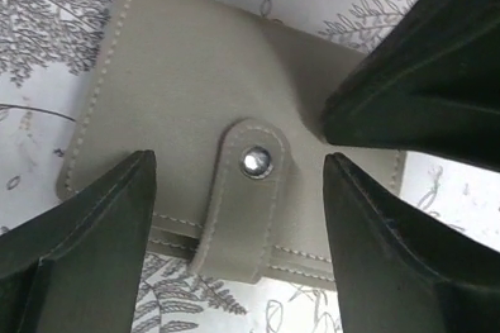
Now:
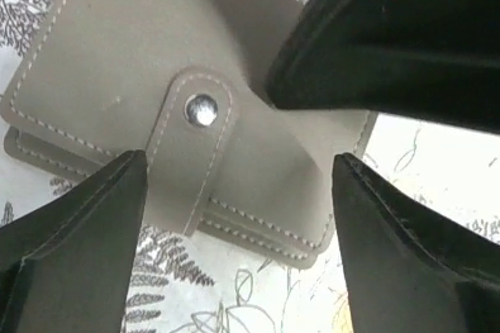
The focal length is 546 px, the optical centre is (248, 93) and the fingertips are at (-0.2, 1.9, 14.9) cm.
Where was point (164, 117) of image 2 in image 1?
[222, 169]
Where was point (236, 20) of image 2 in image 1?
[290, 57]
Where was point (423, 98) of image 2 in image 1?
[477, 148]
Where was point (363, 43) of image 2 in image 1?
[435, 95]
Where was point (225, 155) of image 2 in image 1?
[280, 203]
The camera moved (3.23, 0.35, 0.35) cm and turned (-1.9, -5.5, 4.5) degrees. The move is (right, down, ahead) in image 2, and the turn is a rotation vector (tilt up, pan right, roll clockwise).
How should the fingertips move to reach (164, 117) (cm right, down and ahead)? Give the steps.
Match in image 1: (222, 169)
Lens distortion: small
Without the rotation = (222, 169) rotated by (1.9, 5.5, -4.5) degrees = (280, 150)
Shift in x = 280 - 164 = 116 px
Pixels from centre = 280 - 248 = 32 px
Depth = (focal length * move right - pixels from centre * move ahead) / shift = (546 * 3.23 - 32 * 0.35) / 116 = (1763.58 - 11.2) / 116 = 1752.38 / 116 = 15.1 cm
Right of the camera = (x - centre x) * depth / focal length = (164 - 248) * 15.1 / 546 = -2.3 cm
Down from the camera = (y - centre y) * depth / focal length = (117 - 93) * 15.1 / 546 = 0.7 cm
From the fingertips = (right, down, depth) - fingertips = (-2.3, 0.7, 15.1) - (-0.2, 1.9, 14.9) = (-2.1, -1.2, 0.2) cm
If I closed now, would that point be between the fingertips? maybe
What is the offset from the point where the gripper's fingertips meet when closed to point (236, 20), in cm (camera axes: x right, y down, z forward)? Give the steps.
Match in image 1: (290, 57)
Lens distortion: small
Without the rotation = (290, 57) rotated by (1.9, 5.5, -4.5) degrees = (340, 33)
Shift in x = 340 - 236 = 104 px
Pixels from centre = 340 - 248 = 92 px
Depth = (focal length * move right - pixels from centre * move ahead) / shift = (546 * 3.23 - 92 * 0.35) / 104 = (1763.58 - 32.2) / 104 = 1731.38 / 104 = 16.6 cm
Right of the camera = (x - centre x) * depth / focal length = (236 - 248) * 16.6 / 546 = -0.4 cm
Down from the camera = (y - centre y) * depth / focal length = (20 - 93) * 16.6 / 546 = -2.2 cm
From the fingertips = (right, down, depth) - fingertips = (-0.4, -2.2, 16.6) - (-0.2, 1.9, 14.9) = (-0.2, -4.1, 1.7) cm
If I closed now, would that point be between the fingertips? no
